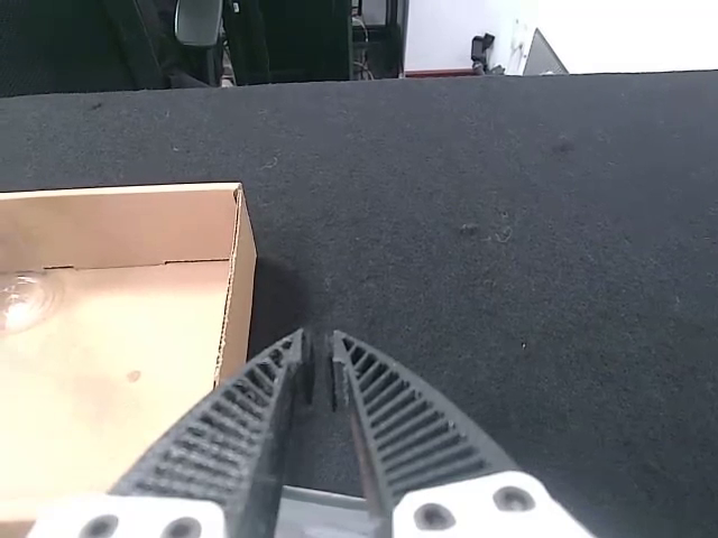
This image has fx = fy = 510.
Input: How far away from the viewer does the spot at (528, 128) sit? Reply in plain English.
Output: From where the picture was taken, the spot at (528, 128) is about 322 millimetres away.
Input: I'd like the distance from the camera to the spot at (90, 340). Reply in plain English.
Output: The camera depth at the spot at (90, 340) is 236 millimetres.
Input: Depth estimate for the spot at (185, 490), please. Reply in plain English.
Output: The camera depth at the spot at (185, 490) is 83 millimetres.
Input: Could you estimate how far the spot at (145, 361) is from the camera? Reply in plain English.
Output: The spot at (145, 361) is at a depth of 229 millimetres.
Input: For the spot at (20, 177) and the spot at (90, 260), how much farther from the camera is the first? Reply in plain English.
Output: Relative to the camera, the spot at (20, 177) is deeper than the spot at (90, 260) by 52 millimetres.
